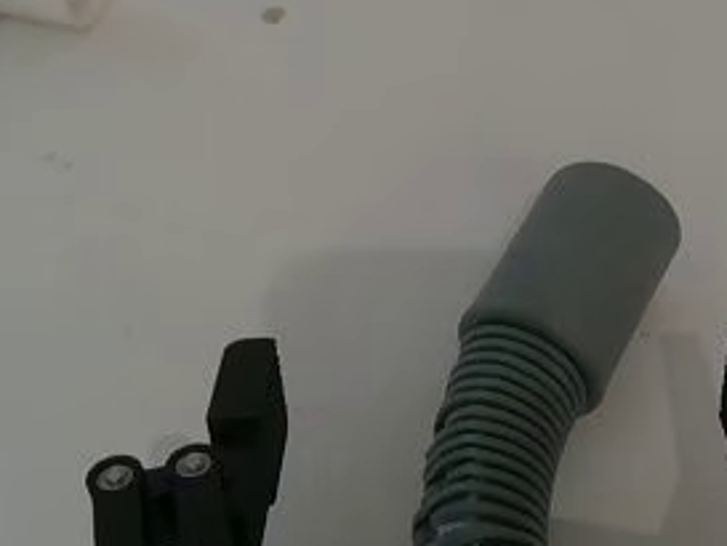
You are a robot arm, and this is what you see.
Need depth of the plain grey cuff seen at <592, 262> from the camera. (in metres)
0.173 meters
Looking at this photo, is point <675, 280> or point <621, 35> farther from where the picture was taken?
Point <621, 35>
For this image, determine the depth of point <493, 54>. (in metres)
0.239 meters
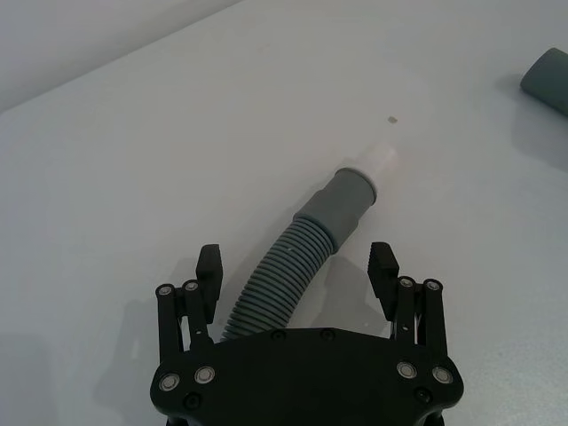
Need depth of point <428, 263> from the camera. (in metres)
0.198 meters
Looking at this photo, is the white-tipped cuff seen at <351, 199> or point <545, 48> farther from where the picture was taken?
Point <545, 48>
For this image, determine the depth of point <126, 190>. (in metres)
0.241 meters
